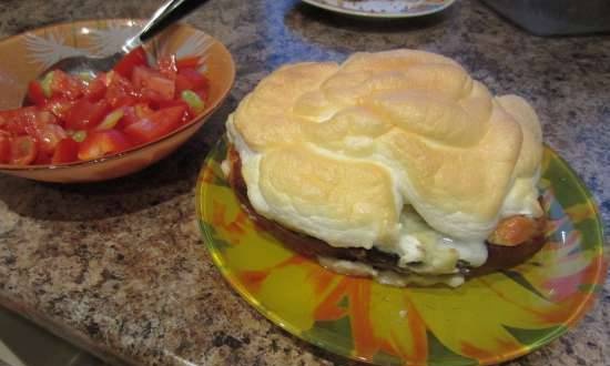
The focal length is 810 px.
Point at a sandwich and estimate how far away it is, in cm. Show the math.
Pixel: (390, 166)
Edge pixels: (229, 133), (539, 202)
Span in pixels = sqrt((539 - 229)^2 + (202 - 133)^2) = 318 px
Actual span: about 15.5 cm
Distance = focal length * actual span / span in pixels = 810 * 15.5 / 318 = 39.5 cm
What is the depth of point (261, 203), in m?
0.406
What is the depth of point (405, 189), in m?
0.391
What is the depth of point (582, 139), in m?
0.553
